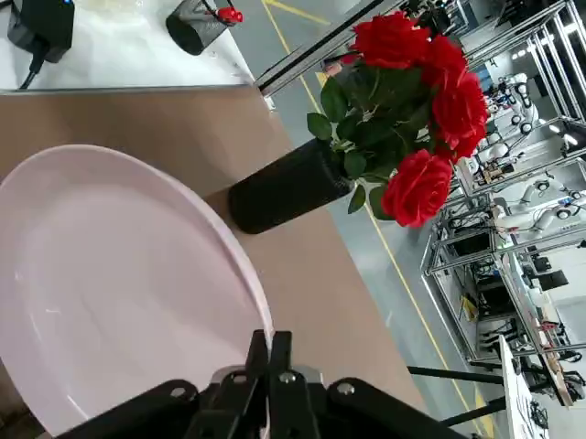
[request] Against the plate at column 131, row 292, is the black vase at column 306, row 178 positioned right or left in this shot?
[reply] Right.
[request] Which way in the image, up or down, should the robot move the black vase at column 306, row 178 to put it at the plate at column 131, row 292?
[reply] Down.
[request] Would the gripper, opening to 20 cm, be wide enough for the black vase at column 306, row 178?
[reply] Yes.
[request] If the robot picked up the plate at column 131, row 292 and carried it to the black vase at column 306, row 178, would that object end up farther from the camera or closer to it than where it started?
[reply] Farther.
